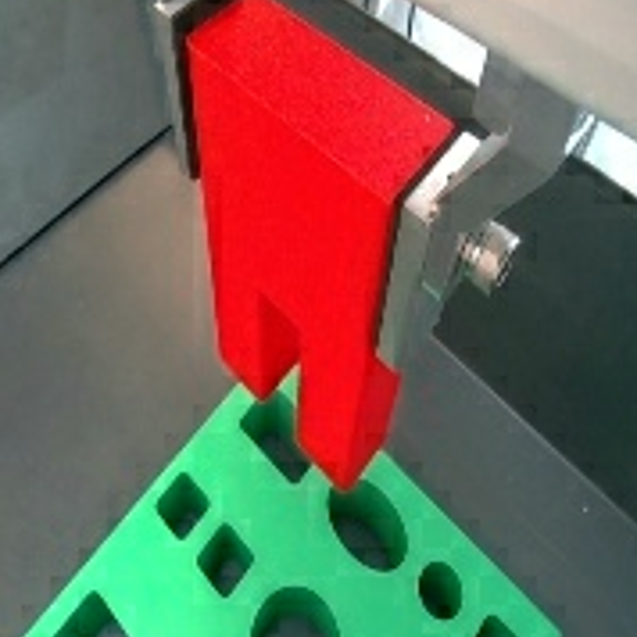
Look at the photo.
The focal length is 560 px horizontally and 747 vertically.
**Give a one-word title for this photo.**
Insertion

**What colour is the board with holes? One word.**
Green

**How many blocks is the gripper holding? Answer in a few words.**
Just one

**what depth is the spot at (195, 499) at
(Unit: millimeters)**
375 millimetres, roughly.

